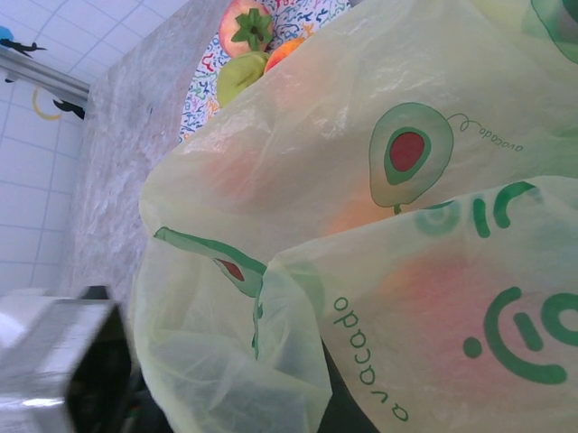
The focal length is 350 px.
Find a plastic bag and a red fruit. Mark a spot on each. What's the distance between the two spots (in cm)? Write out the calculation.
Plastic bag: pixel (416, 104), depth ≈ 20.5 cm
Red fruit: pixel (246, 29), depth ≈ 33.3 cm
Gap in the image plane ≈ 16.2 cm
Depth gap = 33.3 − 20.5 = 12.8 cm
Total distance = √(gap in the image plane² + depth gap²) = √(16.2² + 12.8²) = 20.6 cm
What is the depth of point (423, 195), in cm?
20.8
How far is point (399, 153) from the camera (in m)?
0.208
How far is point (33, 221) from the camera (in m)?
0.717
